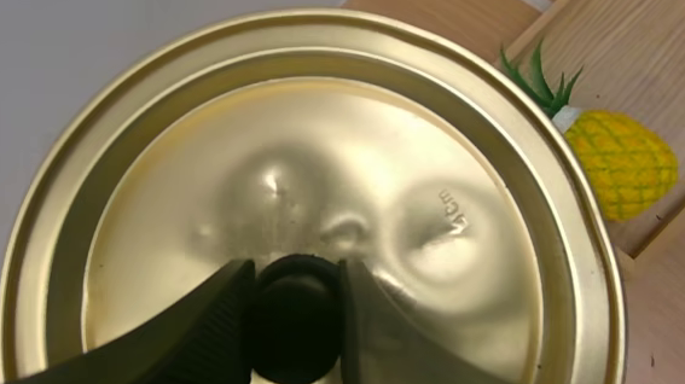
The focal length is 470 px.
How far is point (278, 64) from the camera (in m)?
0.144
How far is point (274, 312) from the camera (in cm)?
11.3
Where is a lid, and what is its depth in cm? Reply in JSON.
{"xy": [330, 134], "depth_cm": 14.5}
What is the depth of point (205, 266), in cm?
14.3
